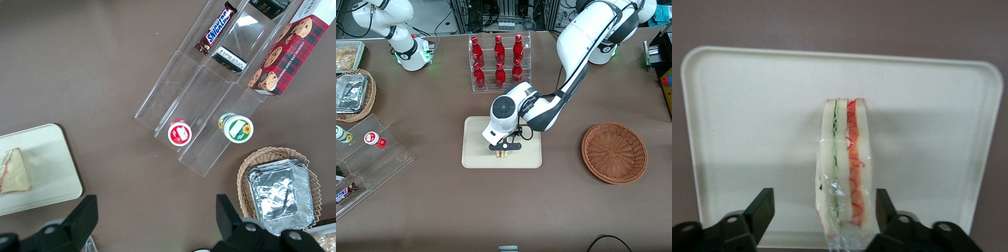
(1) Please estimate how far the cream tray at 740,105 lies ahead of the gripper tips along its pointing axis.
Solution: Roughly 9.6 cm.
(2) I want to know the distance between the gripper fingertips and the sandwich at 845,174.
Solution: Roughly 3.6 cm.
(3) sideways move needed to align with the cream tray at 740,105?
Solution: 11.0 cm left.
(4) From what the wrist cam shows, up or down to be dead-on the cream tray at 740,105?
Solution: Up.
